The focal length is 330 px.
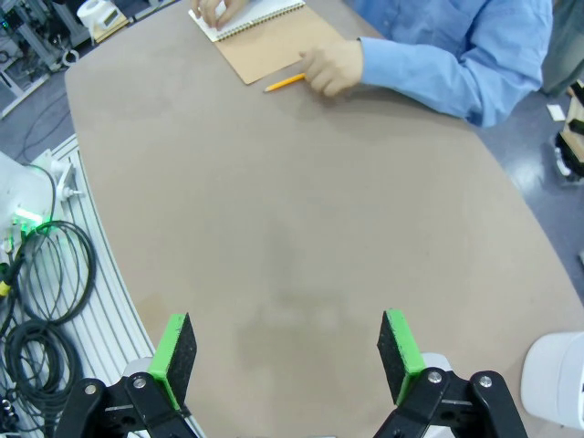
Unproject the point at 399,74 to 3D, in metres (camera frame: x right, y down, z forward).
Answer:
(0.156, -0.222, 0.430)

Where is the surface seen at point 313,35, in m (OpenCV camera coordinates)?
(0.040, -0.358, 0.547)

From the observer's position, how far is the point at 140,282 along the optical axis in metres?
0.436

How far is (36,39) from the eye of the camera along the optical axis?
4.733 ft

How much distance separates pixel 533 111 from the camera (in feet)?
4.963

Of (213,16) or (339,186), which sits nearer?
(339,186)

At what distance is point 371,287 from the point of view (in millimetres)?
424

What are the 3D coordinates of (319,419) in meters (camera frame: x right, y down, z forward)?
(0.036, 0.249, 0.379)

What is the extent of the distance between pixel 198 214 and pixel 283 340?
210 millimetres

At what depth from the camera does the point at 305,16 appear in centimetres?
56.3

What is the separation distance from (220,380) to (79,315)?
37.9 centimetres

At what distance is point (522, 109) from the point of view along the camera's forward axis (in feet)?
4.970

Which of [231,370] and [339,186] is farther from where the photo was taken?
[339,186]

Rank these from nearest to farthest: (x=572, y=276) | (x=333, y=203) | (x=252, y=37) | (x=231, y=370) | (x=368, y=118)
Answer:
(x=231, y=370)
(x=333, y=203)
(x=368, y=118)
(x=252, y=37)
(x=572, y=276)

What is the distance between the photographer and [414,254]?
433mm

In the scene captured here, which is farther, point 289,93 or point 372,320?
point 289,93

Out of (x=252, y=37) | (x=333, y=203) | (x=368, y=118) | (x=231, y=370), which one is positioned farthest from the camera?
(x=252, y=37)

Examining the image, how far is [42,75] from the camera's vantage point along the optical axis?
1.769m

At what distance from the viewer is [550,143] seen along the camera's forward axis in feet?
4.772

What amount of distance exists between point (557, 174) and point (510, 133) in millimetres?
367

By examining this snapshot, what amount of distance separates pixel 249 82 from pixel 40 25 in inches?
88.16

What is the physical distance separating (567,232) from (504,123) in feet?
2.246

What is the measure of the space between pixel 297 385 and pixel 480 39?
0.584 meters
